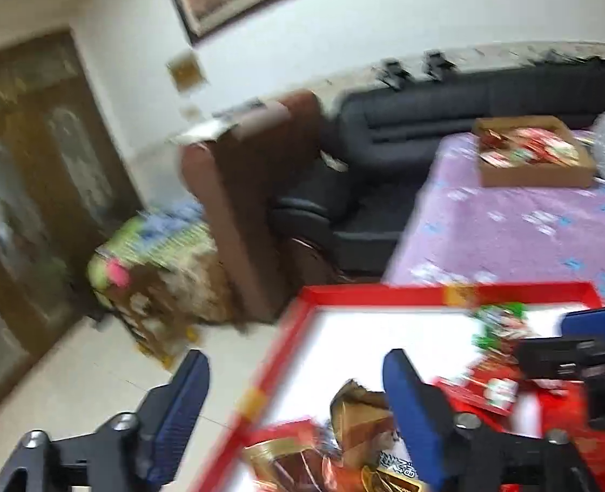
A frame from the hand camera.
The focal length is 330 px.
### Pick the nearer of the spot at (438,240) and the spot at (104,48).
spot at (438,240)

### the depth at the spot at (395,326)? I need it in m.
0.25

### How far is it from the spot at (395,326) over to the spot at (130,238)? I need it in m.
2.06

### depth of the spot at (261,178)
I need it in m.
1.32

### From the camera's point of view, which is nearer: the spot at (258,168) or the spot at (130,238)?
spot at (258,168)

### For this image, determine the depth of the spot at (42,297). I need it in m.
2.01

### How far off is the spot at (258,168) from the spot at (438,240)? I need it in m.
1.06

